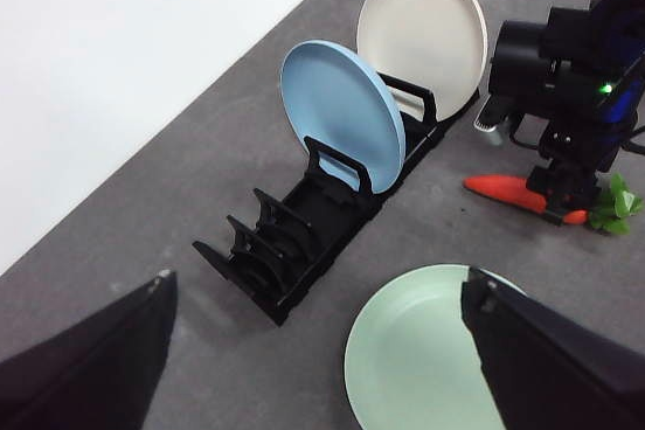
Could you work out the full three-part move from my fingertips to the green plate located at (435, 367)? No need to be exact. Right 11 cm, down 29 cm, forward 32 cm.
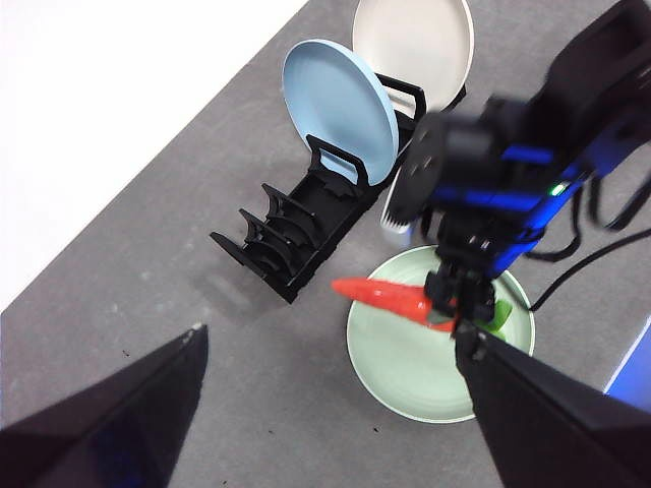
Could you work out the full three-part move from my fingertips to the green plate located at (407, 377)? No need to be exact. Right 8 cm, down 25 cm, forward 31 cm.
